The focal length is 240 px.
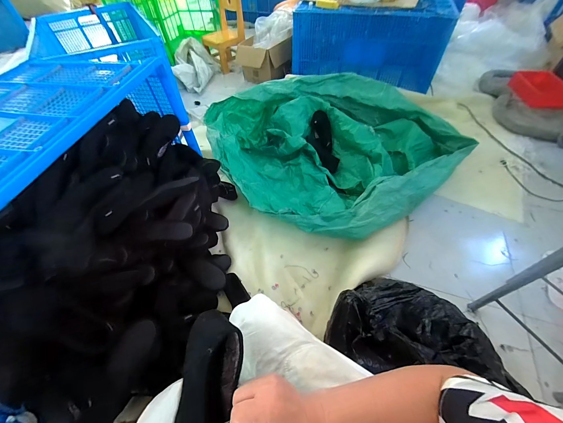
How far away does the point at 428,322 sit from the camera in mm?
693

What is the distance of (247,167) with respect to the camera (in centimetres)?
130.2

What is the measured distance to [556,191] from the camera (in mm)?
1327

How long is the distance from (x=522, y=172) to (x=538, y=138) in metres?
0.448

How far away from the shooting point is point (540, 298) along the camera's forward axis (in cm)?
98.6

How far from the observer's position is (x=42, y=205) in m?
0.653

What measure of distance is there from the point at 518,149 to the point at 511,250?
2.620 ft

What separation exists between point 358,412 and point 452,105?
83.83 inches

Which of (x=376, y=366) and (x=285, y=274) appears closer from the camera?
(x=376, y=366)

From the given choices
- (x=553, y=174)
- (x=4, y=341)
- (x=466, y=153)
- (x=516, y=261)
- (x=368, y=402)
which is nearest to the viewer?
(x=368, y=402)

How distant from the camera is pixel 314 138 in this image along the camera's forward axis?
4.562 feet

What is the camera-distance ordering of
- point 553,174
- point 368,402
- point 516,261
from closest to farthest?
point 368,402 → point 516,261 → point 553,174

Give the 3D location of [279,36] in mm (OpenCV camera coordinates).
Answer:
(-20, -1413, 1964)

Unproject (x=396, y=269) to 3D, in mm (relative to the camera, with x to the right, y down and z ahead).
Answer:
(495, 251, 1046)

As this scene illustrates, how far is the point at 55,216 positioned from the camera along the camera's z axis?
654 millimetres

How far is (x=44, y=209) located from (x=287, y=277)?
81.0cm

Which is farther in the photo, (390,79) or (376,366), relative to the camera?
(390,79)

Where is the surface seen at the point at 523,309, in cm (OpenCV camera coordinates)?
(103.3, 41.7, 103.6)

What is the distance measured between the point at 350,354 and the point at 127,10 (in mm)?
2762

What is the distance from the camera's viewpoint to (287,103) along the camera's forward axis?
140.6cm

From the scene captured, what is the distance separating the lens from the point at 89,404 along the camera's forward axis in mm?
546

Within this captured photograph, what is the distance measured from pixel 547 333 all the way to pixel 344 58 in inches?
72.85
